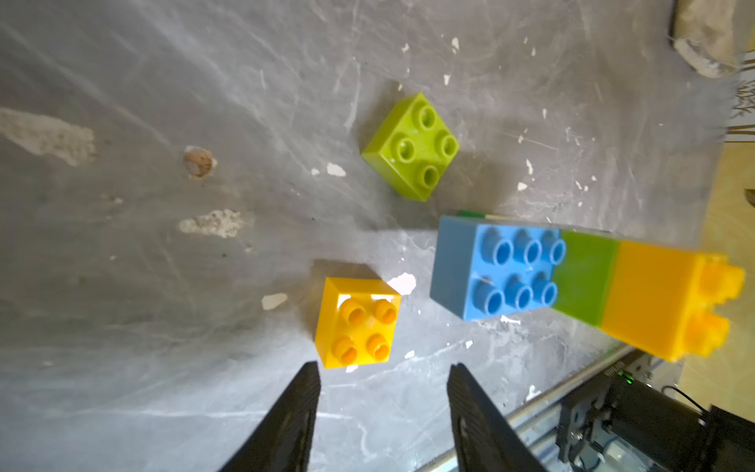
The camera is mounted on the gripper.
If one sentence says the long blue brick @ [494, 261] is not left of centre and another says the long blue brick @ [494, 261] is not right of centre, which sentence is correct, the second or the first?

the first

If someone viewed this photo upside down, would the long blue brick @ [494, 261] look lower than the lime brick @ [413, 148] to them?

no

